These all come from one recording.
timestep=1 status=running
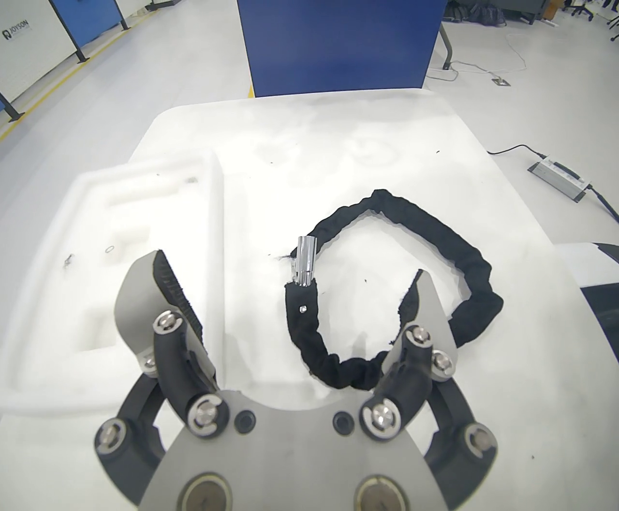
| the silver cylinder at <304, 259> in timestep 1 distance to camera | 22.2 centimeters |
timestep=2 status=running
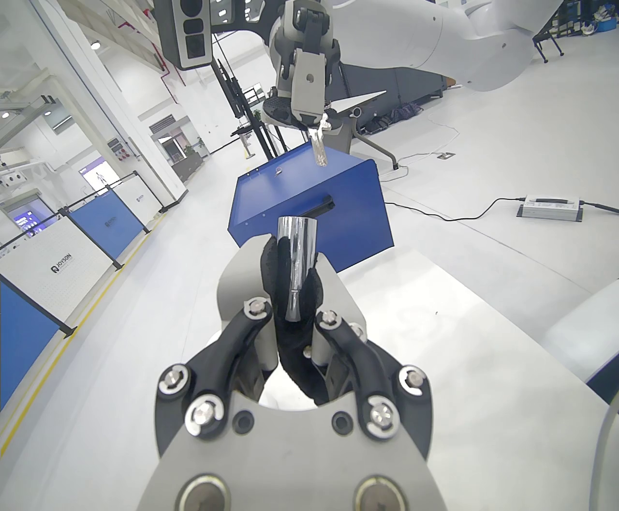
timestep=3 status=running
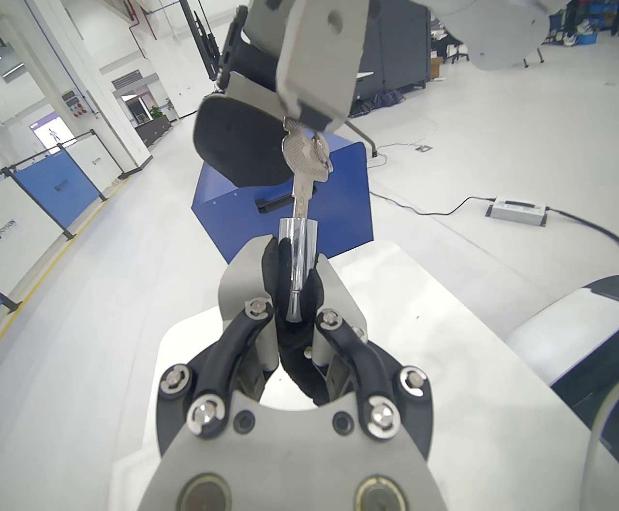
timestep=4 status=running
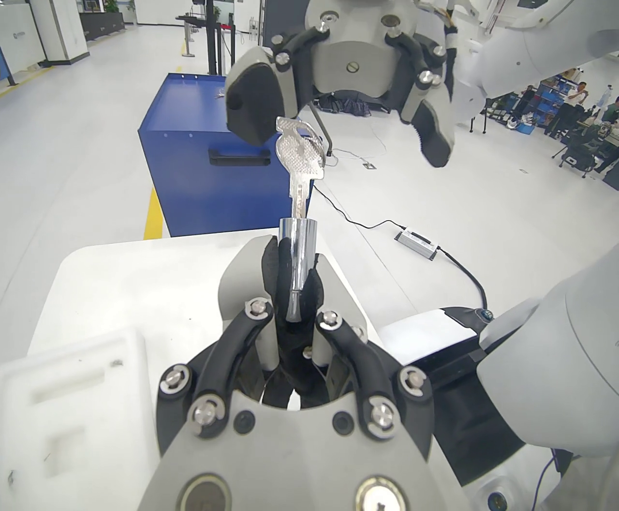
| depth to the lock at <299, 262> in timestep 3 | 10.6 centimeters |
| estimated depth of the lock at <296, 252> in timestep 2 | 10.8 centimeters |
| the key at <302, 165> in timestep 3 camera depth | 11.2 centimeters |
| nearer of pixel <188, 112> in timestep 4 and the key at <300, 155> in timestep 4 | the key at <300, 155> in timestep 4 |
